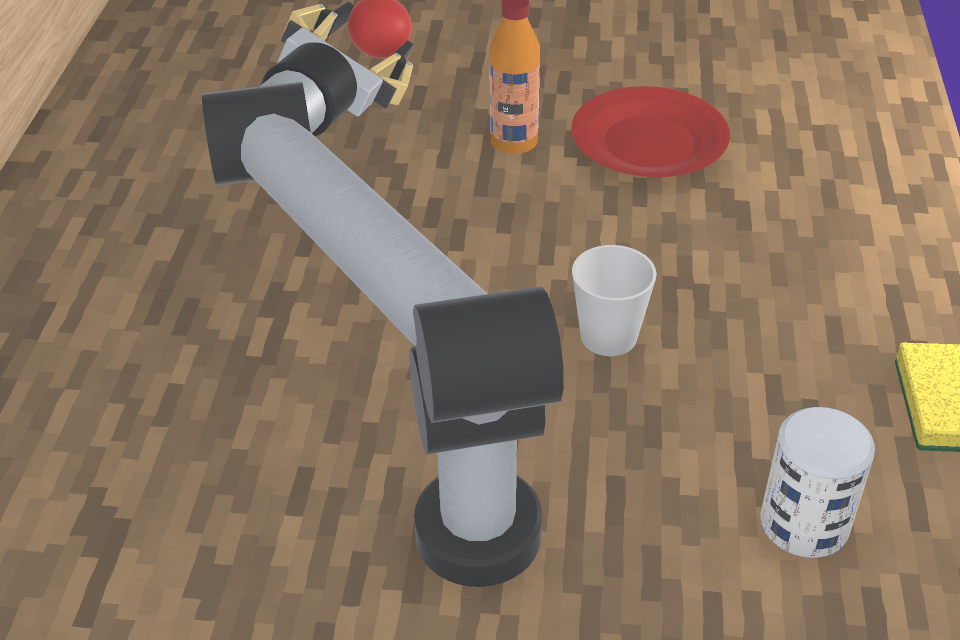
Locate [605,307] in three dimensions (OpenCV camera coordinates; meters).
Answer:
(0.115, -0.011, 1.151)

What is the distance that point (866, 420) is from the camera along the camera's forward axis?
1.143m

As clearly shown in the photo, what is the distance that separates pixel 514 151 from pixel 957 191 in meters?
0.495

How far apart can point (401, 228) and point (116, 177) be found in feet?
2.051

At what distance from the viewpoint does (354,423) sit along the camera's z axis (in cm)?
114.8

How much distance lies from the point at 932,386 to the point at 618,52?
66.1cm

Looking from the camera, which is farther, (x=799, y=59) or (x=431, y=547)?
(x=799, y=59)

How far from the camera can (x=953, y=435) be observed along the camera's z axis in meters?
1.099

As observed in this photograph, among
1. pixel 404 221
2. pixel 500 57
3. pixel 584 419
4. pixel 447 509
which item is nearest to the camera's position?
pixel 404 221

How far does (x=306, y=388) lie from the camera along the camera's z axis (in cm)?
118.0

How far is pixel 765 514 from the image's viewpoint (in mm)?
1040

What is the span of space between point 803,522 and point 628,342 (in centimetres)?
26.8

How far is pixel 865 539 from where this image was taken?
3.434 ft

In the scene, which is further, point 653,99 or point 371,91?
point 653,99

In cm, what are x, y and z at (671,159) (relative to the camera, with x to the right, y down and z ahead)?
(21.9, -18.3, 143.1)

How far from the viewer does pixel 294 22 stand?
4.006 ft

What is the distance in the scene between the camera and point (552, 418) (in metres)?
1.149
